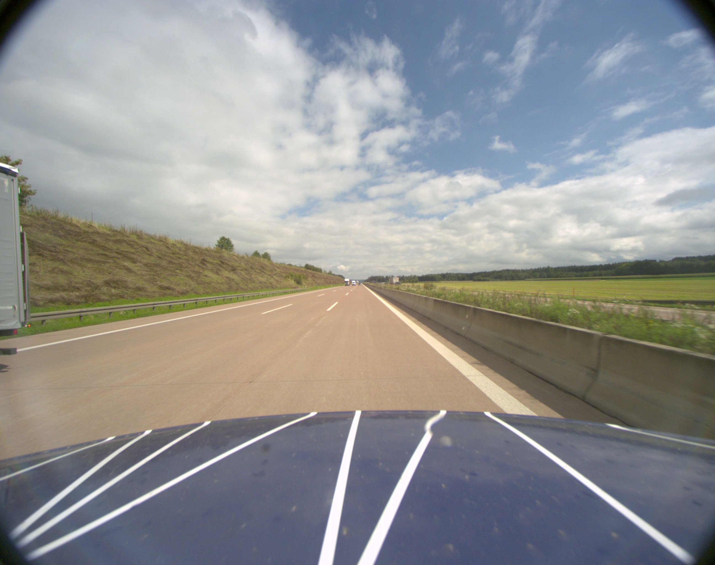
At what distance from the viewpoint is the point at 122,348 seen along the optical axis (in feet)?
23.9

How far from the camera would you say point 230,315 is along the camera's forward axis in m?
14.3

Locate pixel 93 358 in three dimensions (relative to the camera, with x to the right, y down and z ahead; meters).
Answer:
(-6.66, 1.83, 6.29)

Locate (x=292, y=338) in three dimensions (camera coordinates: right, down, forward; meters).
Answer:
(-2.06, 1.65, 7.81)

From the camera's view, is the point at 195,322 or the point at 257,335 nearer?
the point at 257,335

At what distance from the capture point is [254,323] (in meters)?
11.1

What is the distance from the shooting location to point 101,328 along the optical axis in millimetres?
11163

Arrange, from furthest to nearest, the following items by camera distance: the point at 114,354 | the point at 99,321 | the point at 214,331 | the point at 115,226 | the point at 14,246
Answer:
the point at 115,226
the point at 99,321
the point at 214,331
the point at 114,354
the point at 14,246

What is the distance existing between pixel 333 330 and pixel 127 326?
403 inches

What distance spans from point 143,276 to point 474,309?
2801 centimetres

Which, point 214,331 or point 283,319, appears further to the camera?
point 283,319

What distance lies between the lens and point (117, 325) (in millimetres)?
12236

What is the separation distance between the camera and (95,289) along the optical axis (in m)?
17.3

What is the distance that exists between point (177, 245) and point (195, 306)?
69.7 ft

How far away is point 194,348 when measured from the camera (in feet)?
22.9

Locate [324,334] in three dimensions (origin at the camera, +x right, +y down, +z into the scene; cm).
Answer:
(-113, 162, 824)

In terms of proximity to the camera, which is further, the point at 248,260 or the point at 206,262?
the point at 248,260

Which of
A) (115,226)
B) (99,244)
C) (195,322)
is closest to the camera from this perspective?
(195,322)

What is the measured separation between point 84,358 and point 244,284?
35.1m

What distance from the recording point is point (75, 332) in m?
10.4

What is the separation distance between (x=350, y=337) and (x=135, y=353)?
5.70 metres

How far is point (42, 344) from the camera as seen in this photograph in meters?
8.21

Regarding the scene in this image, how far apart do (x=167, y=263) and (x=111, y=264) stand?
7665 millimetres
